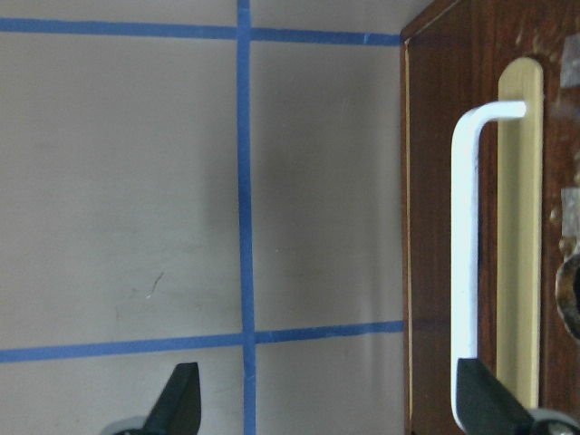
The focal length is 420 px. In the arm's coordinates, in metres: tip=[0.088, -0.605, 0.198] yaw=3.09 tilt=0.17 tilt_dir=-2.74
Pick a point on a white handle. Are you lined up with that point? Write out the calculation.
White handle: pixel (468, 129)
Going straight down, the gripper lands at: (274, 281)
Error right in the image ~ 0.080 m
Error up in the image ~ 0.097 m
Image right, in the arm's axes = (cos(yaw), sin(yaw)) = (cos(3.09), sin(3.09)) = (-0.999, 0.052)
Image up, in the arm's axes = (-sin(yaw), cos(yaw)) = (-0.052, -0.999)
Move = error right * image right + error up * image up = 0.080 * (-0.999, 0.052) + 0.097 * (-0.052, -0.999) = (-0.085, -0.093) m
New position = tip + move = (0.088, -0.605) + (-0.085, -0.093) = (0.003, -0.698) m
Distance to move = sqrt((-0.085)**2 + (-0.093)**2) = 0.126 m
Lined up (within 0.02 m)? 0.126 >= 0.02, so no
